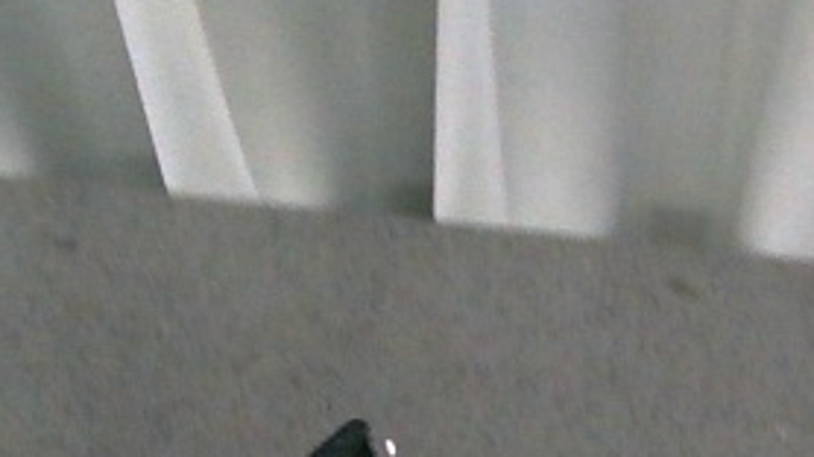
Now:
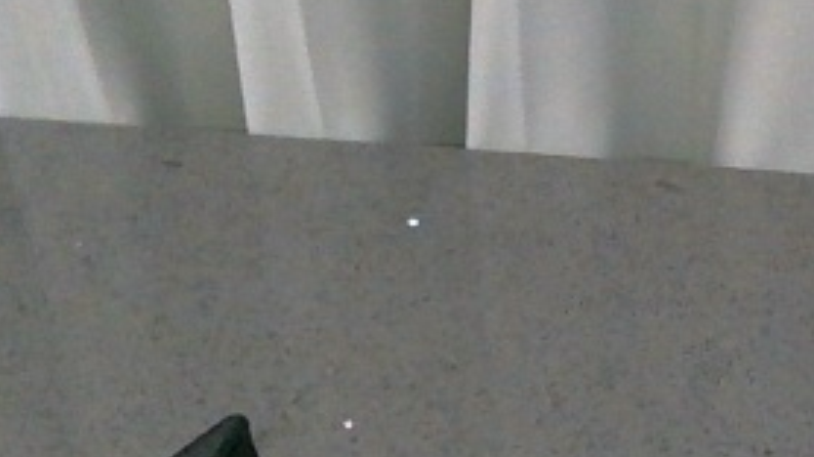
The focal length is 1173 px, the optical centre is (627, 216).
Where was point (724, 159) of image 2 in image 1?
[752, 251]
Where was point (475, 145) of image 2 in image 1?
[445, 217]
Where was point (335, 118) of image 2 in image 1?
[269, 185]
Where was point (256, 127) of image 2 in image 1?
[174, 185]
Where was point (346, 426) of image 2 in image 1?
out of view
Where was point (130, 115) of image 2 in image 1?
[19, 162]
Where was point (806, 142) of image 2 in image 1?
out of view
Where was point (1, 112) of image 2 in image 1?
out of view
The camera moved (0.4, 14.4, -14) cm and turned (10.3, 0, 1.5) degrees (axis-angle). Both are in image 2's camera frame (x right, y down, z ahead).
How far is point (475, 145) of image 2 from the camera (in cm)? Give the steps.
In image 1: (445, 217)
Lens distortion: small
Corrected for the turn = (445, 217) rotated by (-10.3, 0, -1.5) degrees = (445, 435)
Disparity in y = 435 − 145 = 290 px
Pixels from centre = 435 − 216 = 219 px
Depth = (focal length × move down − pixels from centre × move ahead) ÷ disparity = (1173 × 14.4 − 219 × (-14)) ÷ 290 = (16891.2 − (-3066)) ÷ 290 = 19957.2 ÷ 290 = 68.8 cm
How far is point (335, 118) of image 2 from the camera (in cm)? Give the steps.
In image 1: (269, 185)
Lens distortion: small
Corrected for the turn = (269, 185) rotated by (-10.3, 0, -1.5) degrees = (267, 407)
Disparity in y = 407 − 118 = 289 px
Pixels from centre = 407 − 216 = 191 px
Depth = (focal length × move down − pixels from centre × move ahead) ÷ disparity = (1173 × 14.4 − 191 × (-14)) ÷ 289 = (16891.2 − (-2674)) ÷ 289 = 19565.2 ÷ 289 = 67.7 cm
